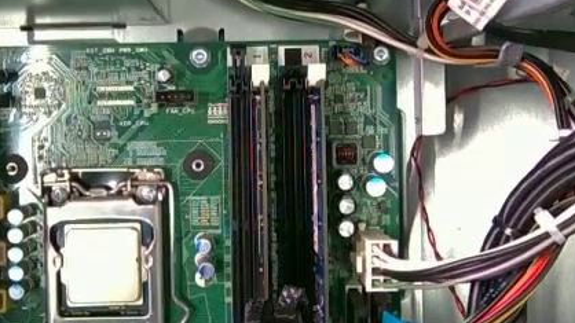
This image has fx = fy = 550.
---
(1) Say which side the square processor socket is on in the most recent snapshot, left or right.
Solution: left
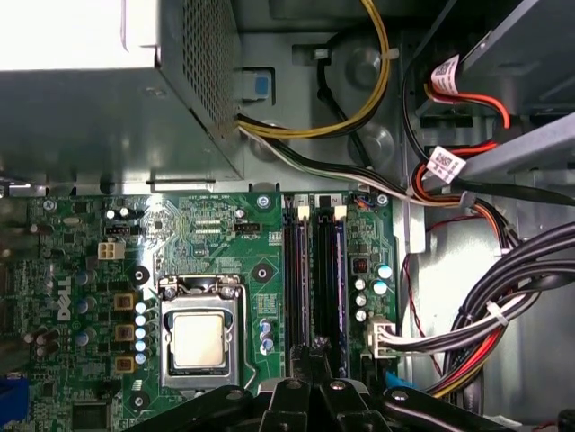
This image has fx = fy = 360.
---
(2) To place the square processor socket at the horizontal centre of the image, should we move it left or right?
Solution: right
